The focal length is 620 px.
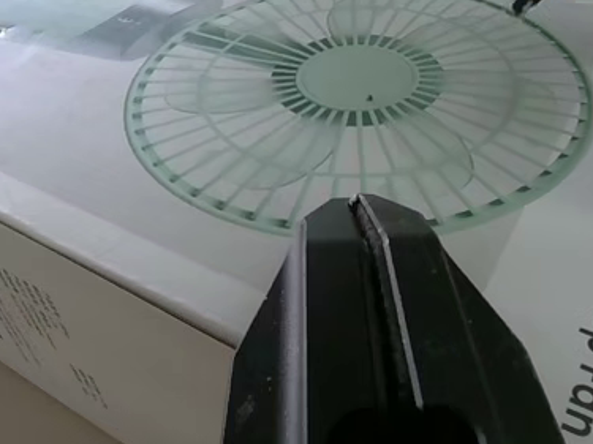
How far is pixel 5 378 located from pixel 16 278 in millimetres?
55

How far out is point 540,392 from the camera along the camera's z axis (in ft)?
0.205

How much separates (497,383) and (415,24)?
12.9 cm

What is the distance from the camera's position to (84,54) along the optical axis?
17.1cm

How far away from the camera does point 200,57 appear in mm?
164

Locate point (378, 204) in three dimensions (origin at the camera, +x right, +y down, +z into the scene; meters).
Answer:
(0.011, -0.003, 0.083)

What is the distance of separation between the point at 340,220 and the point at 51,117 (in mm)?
98

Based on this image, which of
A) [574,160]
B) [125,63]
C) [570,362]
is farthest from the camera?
[125,63]

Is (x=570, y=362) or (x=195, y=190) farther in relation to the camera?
(x=195, y=190)

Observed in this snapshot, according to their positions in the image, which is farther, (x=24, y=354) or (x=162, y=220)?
(x=24, y=354)

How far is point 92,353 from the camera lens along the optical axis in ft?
0.500

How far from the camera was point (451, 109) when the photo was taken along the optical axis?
0.139m

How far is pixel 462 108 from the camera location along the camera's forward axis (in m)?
0.139

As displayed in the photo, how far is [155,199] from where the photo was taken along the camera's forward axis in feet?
0.407

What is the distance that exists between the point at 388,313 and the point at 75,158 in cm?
9.6

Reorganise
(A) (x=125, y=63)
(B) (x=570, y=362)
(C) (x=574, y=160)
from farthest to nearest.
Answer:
(A) (x=125, y=63) → (C) (x=574, y=160) → (B) (x=570, y=362)

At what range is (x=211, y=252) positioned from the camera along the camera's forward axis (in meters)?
0.115

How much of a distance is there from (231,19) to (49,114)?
6.0cm

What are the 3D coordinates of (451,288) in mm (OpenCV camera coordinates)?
(17, 7, 69)

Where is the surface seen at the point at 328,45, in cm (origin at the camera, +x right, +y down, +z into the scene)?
(0.9, -4.8, 16.4)

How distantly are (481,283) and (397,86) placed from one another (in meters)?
0.059

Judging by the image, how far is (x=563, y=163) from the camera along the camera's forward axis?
0.124 meters

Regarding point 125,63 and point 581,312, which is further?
point 125,63
